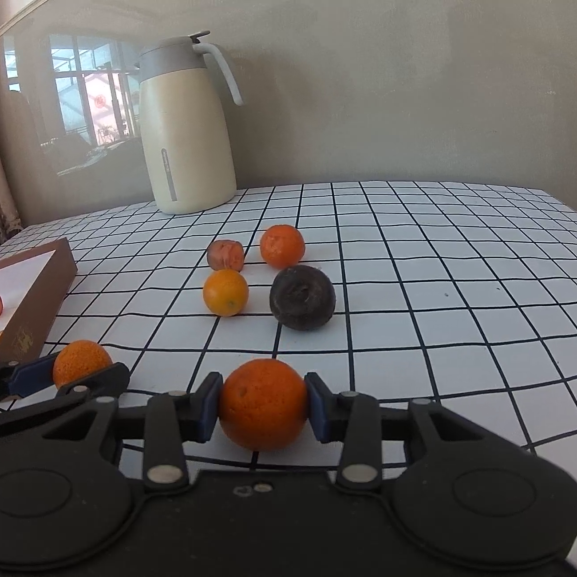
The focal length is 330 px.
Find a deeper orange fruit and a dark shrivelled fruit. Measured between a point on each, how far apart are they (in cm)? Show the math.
Deeper orange fruit: pixel (262, 409), depth ≈ 11.3 cm
Dark shrivelled fruit: pixel (302, 295), depth ≈ 21.0 cm
Difference in the image plane ≈ 4.9 cm
Depth difference = 21.0 − 11.3 = 9.7 cm
Straight-line distance = √(difference in the image plane² + depth difference²) = √(4.9² + 9.7²) = 10.9 cm
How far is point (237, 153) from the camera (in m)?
0.541
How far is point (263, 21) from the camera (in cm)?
40.2
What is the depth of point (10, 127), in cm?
54.8
